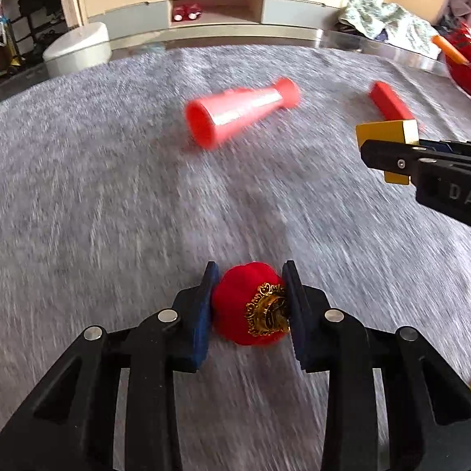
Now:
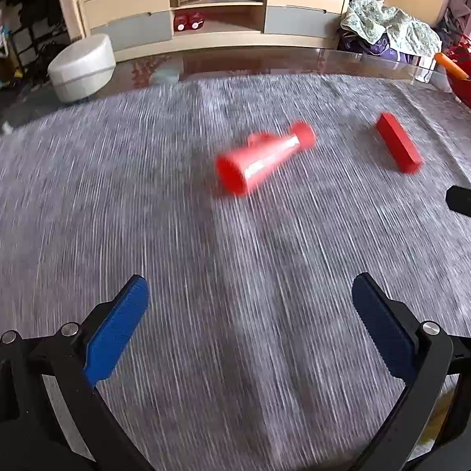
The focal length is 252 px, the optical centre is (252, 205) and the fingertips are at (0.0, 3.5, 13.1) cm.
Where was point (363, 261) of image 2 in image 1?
[355, 225]
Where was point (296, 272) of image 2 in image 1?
[270, 232]
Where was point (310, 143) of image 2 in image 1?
[294, 100]
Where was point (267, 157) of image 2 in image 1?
[243, 109]
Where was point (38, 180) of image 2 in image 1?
[12, 145]
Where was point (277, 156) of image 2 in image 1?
[255, 109]
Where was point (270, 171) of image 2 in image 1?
[246, 125]
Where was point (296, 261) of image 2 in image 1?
[272, 219]
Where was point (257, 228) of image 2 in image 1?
[227, 182]
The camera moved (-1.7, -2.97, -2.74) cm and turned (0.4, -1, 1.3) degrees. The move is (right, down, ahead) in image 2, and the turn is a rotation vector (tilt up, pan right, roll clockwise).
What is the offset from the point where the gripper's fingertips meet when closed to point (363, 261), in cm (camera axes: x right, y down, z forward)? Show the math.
Match in image 1: (355, 225)
Lens distortion: too large to triangulate
Depth ≈ 17.5 cm
Right of the camera ≈ 8.5 cm
Down from the camera ≈ 4.2 cm
Offset = (right, down, depth) − fingertips = (8.5, 4.2, 17.5) − (0.0, 3.5, 13.1) = (8.5, 0.7, 4.4) cm
Between the fingers? no
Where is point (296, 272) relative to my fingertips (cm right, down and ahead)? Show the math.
Match in image 1: (270, 232)
Lens distortion: small
With the camera's turn undone = (270, 232) rotated by (-0.4, 1, -1.3) degrees = (275, 233)
Shift in y = 233 − 272 = -39 px
Pixels from centre = 233 − 205 = 28 px
Depth = (focal length × move down − pixels from centre × move ahead) ÷ shift = (252 × (-2.97) − 28 × (-2.74)) ÷ (-39) = (-748.44 − (-76.72)) ÷ (-39) = -671.72 ÷ (-39) = 17.2 cm
Right of the camera ≈ 3.1 cm
Down from the camera ≈ 4.8 cm
Offset = (right, down, depth) − fingertips = (3.1, 4.8, 17.2) − (0.0, 3.5, 13.1) = (3.1, 1.3, 4.1) cm
Between the fingers? no
